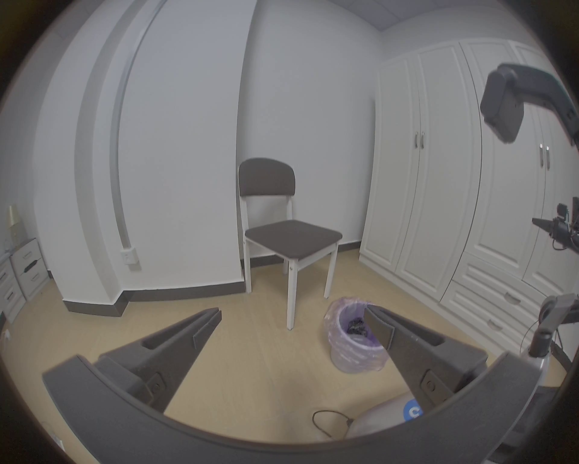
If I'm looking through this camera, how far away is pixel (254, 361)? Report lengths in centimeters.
52.6cm
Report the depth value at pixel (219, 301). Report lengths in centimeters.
84.0cm
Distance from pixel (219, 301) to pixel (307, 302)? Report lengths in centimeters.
53.3cm
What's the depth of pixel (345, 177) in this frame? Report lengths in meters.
1.285m
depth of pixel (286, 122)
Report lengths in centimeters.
96.3cm
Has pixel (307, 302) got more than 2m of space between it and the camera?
No
